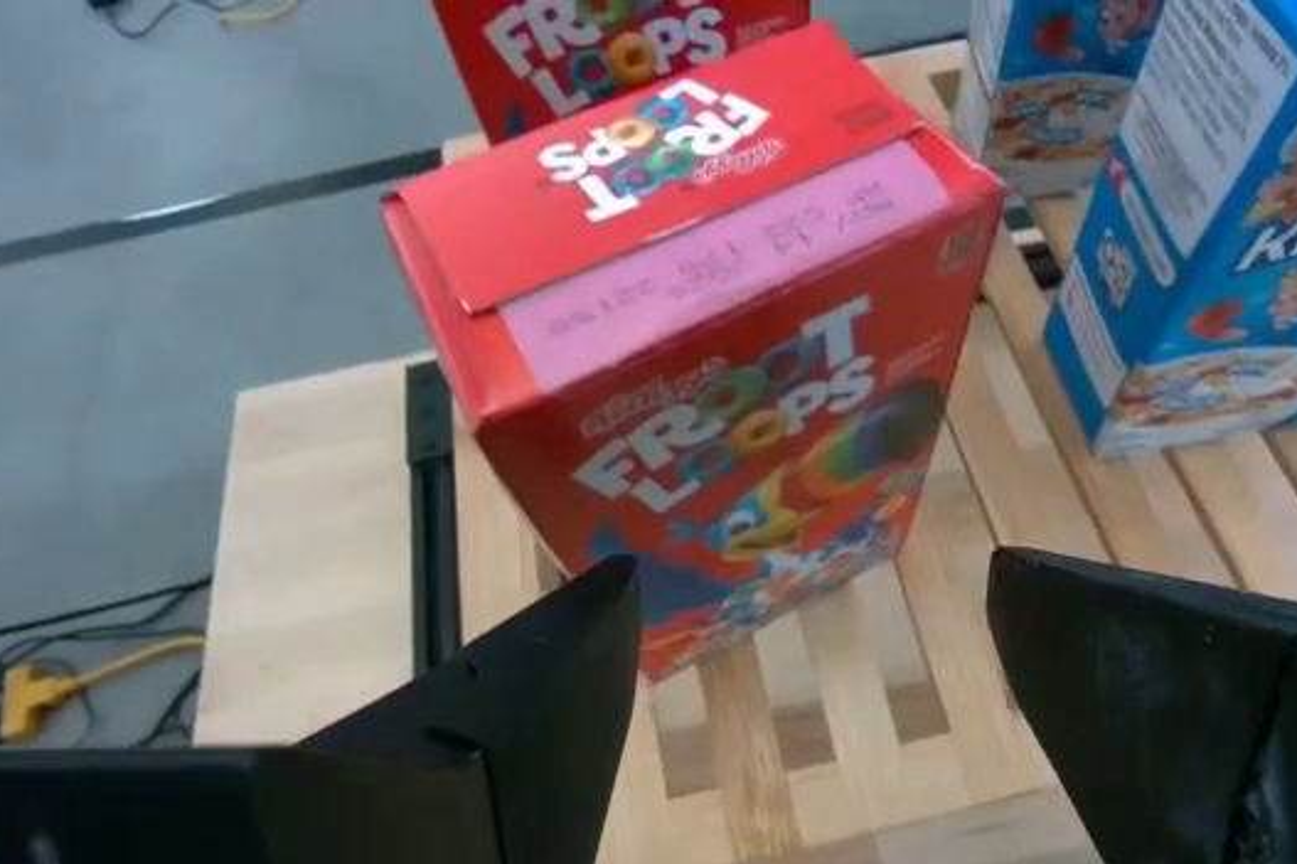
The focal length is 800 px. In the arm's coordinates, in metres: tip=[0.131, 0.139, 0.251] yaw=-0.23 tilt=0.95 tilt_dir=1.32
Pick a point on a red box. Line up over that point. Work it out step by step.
Red box: at (707, 370)
Where the gripper would land: (771, 755)
Error right in the picture ≈ -0.015 m
Error up in the picture ≈ 0.018 m
Picture right, in the arm's axes = (cos(yaw), sin(yaw)) = (cos(-0.23), sin(-0.23)) = (0.974, -0.228)
Picture up, in the arm's axes = (-sin(yaw), cos(yaw)) = (0.228, 0.974)
Move = error right * picture right + error up * picture up = -0.015 * (0.974, -0.228) + 0.018 * (0.228, 0.974) = (-0.011, 0.021) m
Goal = tip + move = (0.131, 0.139) + (-0.011, 0.021) = (0.120, 0.160) m
Length of the move = sqrt((-0.011)^2 + 0.021^2) = 0.024 m
Lined up to begin with (within 0.02 m)? 0.024 >= 0.02, so no
